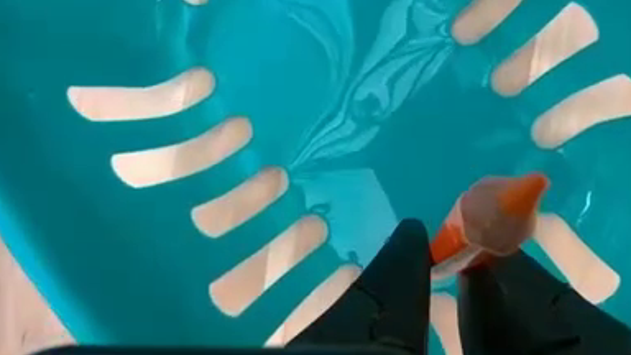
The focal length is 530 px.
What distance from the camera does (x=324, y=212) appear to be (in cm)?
21.6

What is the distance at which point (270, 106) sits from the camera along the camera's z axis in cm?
21.6

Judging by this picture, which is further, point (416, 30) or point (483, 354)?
point (416, 30)

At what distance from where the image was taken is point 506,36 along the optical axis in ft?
0.630

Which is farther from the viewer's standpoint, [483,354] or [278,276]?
[278,276]

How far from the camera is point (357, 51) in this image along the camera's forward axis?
0.207 m

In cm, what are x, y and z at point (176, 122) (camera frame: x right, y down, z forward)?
(-5.2, -2.1, 21.1)

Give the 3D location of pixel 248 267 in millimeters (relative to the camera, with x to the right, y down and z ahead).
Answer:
(-24, 34, 211)

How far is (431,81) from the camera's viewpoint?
0.666 feet

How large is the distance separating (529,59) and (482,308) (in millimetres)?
141

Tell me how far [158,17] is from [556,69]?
0.491 feet

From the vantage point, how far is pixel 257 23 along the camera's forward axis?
213 millimetres

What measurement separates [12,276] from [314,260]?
5.40 inches

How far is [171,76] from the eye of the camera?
0.692 ft

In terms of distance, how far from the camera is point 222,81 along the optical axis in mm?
217

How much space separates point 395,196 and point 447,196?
0.068 ft

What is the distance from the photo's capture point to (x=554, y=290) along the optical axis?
6.9cm

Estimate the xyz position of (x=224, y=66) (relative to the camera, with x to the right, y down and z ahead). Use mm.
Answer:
(-35, -44, 216)

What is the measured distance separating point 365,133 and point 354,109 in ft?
0.035
